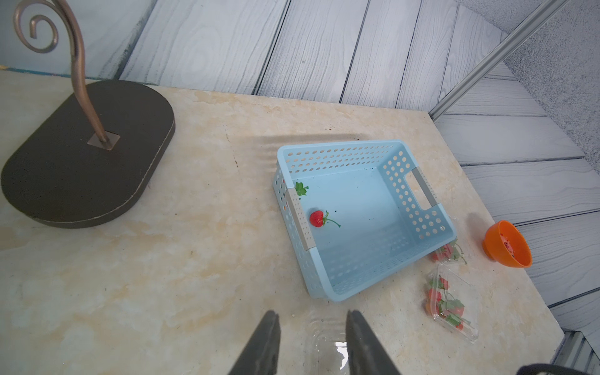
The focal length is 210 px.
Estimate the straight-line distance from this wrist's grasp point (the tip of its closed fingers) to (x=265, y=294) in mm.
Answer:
211

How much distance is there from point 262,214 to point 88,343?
219mm

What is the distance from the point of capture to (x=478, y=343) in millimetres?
400

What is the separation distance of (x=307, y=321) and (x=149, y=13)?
0.46 m

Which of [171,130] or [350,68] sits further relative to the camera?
[350,68]

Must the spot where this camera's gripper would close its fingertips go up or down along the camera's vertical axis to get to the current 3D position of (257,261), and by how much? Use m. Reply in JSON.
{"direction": "down", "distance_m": 0.040}

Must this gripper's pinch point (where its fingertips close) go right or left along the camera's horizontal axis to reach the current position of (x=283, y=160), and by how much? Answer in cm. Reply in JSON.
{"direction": "left", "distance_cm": 2.8}

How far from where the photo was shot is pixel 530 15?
529mm

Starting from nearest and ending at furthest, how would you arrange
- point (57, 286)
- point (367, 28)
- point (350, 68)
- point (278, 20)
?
point (57, 286) < point (278, 20) < point (367, 28) < point (350, 68)

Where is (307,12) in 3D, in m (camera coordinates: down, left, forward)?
(-0.300, -0.007, 0.371)

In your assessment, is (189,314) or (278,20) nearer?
(189,314)

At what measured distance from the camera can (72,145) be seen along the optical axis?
0.25 meters

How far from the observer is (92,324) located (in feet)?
0.69

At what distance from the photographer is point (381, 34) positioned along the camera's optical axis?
458 millimetres

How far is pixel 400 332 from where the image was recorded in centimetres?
34.2

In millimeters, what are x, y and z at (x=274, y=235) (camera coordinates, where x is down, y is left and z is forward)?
(60, 45, 325)

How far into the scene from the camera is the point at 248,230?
31.1cm

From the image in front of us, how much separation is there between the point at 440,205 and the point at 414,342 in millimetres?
222

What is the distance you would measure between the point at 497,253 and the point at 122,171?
733 mm

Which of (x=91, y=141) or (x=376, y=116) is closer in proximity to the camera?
(x=91, y=141)

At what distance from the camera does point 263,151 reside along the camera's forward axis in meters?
0.38

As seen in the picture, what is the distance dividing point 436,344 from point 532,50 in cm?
74.0

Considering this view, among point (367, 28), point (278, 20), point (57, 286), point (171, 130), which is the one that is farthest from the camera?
point (367, 28)

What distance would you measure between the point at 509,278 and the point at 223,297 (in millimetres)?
672

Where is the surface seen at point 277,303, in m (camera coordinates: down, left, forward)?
(0.140, 0.036, 0.286)

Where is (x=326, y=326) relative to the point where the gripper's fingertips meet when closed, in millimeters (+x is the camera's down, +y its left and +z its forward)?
(126, -31, 204)

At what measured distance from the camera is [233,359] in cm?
24.2
